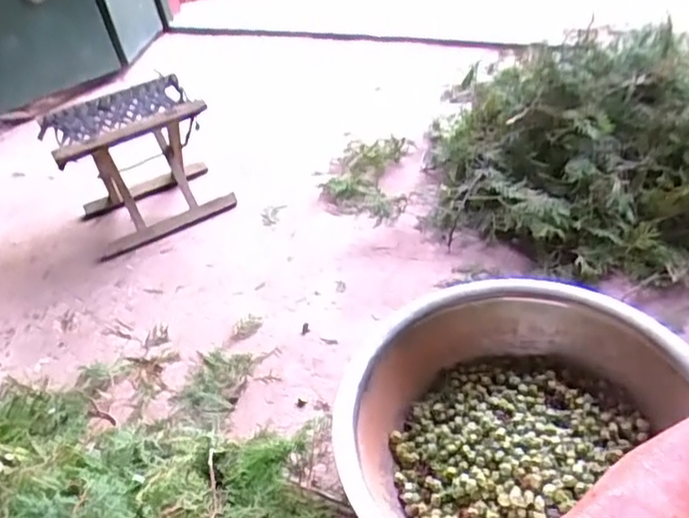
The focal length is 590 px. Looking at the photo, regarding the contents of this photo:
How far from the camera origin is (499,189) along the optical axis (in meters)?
1.097

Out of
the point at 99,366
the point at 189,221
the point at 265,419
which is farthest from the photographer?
the point at 189,221

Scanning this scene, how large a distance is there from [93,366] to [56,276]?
1.040 feet

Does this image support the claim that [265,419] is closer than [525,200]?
Yes

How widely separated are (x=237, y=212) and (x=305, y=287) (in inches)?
13.17

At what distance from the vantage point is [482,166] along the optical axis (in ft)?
3.828

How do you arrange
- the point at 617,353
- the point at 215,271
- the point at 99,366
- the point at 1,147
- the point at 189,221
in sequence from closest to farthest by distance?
the point at 617,353, the point at 99,366, the point at 215,271, the point at 189,221, the point at 1,147

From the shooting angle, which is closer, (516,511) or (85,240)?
(516,511)

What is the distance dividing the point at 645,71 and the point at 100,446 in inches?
47.41

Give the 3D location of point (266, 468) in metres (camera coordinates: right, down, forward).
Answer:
(-0.101, 0.271, 0.760)

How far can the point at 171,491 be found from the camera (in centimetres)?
74.0

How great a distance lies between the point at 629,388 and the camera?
0.793 metres

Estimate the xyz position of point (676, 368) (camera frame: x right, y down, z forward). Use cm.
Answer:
(41.9, 13.8, 73.3)

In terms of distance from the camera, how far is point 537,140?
3.865 ft

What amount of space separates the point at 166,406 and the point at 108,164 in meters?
0.583

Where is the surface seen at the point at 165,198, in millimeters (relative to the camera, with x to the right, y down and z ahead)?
(-429, -144, 1429)

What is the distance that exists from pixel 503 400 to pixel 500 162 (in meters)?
0.511

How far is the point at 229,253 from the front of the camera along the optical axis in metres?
1.211

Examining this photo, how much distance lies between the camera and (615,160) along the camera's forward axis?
1.103m

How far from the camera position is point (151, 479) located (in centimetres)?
76.7

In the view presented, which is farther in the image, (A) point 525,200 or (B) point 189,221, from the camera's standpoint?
(B) point 189,221

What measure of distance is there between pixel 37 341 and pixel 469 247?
823 mm

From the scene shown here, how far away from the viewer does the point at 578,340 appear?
2.726 feet
